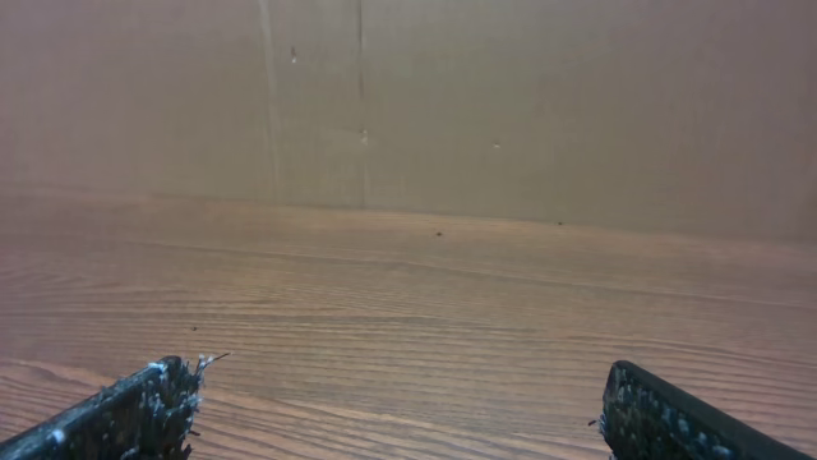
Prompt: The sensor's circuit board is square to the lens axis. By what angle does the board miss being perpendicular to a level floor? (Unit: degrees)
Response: 26

